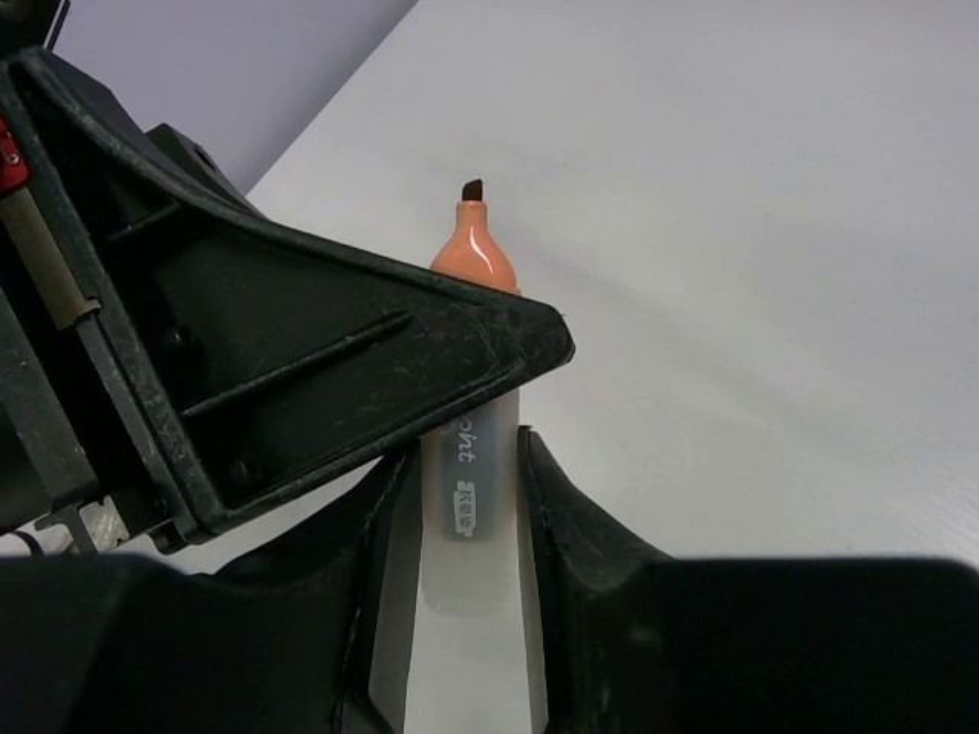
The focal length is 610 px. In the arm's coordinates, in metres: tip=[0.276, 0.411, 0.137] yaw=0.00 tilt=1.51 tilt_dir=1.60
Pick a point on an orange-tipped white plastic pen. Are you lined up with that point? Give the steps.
Orange-tipped white plastic pen: at (470, 454)
Spot straight below the gripper: (471, 449)
Gap right in the image ~ 0.000 m
Gap up in the image ~ -0.002 m
Image right, in the arm's axes = (cos(yaw), sin(yaw)) = (cos(0.00), sin(0.00)) = (1.000, 0.000)
Image up, in the arm's axes = (-sin(yaw), cos(yaw)) = (0.000, 1.000)
Move = gap right * image right + gap up * image up = 0.000 * (1.000, 0.000) + (-0.002) * (0.000, 1.000) = (0.000, -0.002) m
New position = tip + move = (0.276, 0.411) + (0.000, -0.002) = (0.276, 0.409) m
Length of the move = sqrt(0.000**2 + (-0.002)**2) = 0.002 m
Lined up (within 0.02 m)? 0.002 < 0.02, so yes
